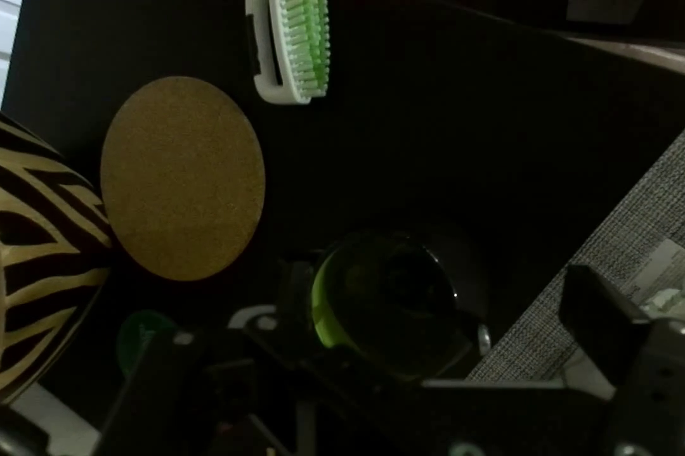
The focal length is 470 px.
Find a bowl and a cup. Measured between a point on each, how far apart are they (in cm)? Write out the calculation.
Bowl: pixel (43, 234), depth: about 33.7 cm
Cup: pixel (331, 310), depth: about 28.6 cm
Gap in the image plane: about 21.5 cm
Depth gap = 33.7 - 28.6 = 5.1 cm
Distance = sqrt(gap in the image plane^2 + depth gap^2) = sqrt(21.5^2 + 5.1^2) = 22.1 cm
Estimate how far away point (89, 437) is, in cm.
49.7
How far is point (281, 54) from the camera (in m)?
0.346
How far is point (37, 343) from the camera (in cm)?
34.4
